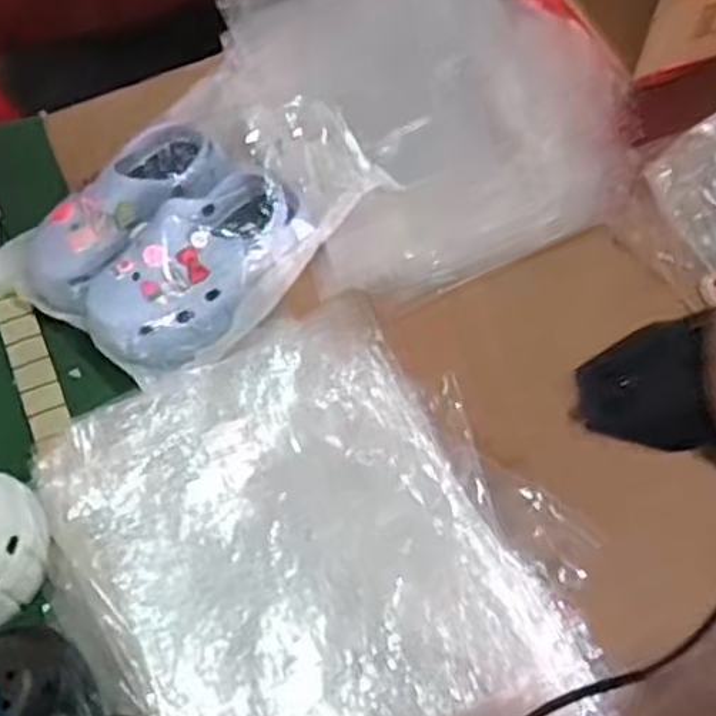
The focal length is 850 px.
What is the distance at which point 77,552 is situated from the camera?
69.0cm

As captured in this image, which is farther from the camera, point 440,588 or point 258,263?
point 258,263

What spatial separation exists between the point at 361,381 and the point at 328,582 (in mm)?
175

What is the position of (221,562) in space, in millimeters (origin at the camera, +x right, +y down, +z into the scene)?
(-113, 170, 690)

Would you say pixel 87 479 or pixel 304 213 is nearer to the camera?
pixel 87 479

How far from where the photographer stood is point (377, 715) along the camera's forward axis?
24.84 inches

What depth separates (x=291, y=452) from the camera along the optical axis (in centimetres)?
73.6

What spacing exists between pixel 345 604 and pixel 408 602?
0.167 feet

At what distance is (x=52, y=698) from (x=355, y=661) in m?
0.23

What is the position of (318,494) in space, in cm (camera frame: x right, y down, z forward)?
(-3.4, 11.7, 71.5)

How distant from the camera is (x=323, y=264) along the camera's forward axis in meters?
0.88

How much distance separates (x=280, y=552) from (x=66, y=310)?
0.34 metres

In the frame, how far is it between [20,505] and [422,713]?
373mm

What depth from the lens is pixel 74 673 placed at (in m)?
0.69

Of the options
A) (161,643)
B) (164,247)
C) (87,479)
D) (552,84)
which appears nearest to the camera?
(161,643)

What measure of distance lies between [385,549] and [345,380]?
0.15 m

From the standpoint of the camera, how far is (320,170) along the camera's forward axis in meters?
0.84

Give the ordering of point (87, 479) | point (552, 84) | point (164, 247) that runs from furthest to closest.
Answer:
point (552, 84), point (164, 247), point (87, 479)

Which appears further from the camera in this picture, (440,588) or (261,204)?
(261,204)

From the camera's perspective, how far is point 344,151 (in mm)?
841

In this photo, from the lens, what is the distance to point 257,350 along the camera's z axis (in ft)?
2.57

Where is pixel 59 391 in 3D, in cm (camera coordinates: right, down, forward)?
(-29.3, 3.5, 83.2)

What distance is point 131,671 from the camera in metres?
0.65
